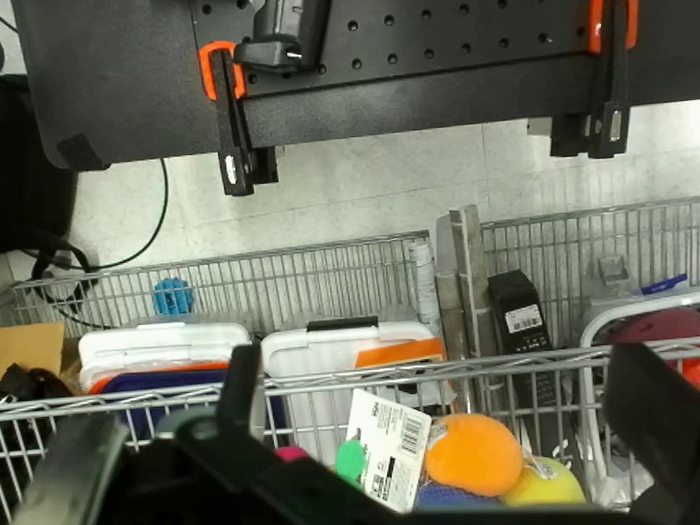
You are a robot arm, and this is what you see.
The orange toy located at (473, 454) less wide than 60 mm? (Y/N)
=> N.
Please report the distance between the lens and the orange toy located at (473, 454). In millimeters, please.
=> About 529 mm.
